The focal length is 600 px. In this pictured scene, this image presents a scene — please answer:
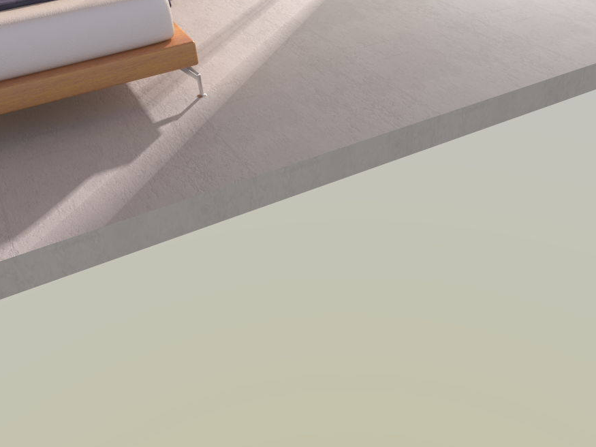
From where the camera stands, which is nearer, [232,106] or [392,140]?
[392,140]

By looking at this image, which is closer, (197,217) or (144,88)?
(197,217)

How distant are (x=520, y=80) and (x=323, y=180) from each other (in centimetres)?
126

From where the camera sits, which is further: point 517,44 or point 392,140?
point 517,44

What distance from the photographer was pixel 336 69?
3.44m

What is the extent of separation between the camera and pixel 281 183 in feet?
8.98

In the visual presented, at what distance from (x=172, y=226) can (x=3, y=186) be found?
0.80 m

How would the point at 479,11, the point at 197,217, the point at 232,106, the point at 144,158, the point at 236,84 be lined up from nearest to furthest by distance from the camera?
1. the point at 197,217
2. the point at 144,158
3. the point at 232,106
4. the point at 236,84
5. the point at 479,11

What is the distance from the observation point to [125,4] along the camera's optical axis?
2.89m

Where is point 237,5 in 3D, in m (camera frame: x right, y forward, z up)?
(-0.44, 4.37, 1.58)

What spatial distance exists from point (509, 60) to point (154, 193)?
213 centimetres

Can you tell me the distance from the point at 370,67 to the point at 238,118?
888 mm

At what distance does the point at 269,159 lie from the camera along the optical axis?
108 inches

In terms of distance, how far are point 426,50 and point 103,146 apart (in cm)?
193

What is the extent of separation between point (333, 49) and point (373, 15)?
61cm

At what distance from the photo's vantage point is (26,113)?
3.24m

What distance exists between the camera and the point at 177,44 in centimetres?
306

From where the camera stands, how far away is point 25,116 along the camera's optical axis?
3.22m

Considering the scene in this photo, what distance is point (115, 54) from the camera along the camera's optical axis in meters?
3.01

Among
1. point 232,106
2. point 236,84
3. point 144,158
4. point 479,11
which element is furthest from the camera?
point 479,11

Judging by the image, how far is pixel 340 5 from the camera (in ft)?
13.9

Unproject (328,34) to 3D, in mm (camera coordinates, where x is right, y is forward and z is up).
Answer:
(196, 3849, 1209)

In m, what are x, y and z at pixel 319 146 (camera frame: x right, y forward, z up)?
(0.10, 2.81, 0.36)
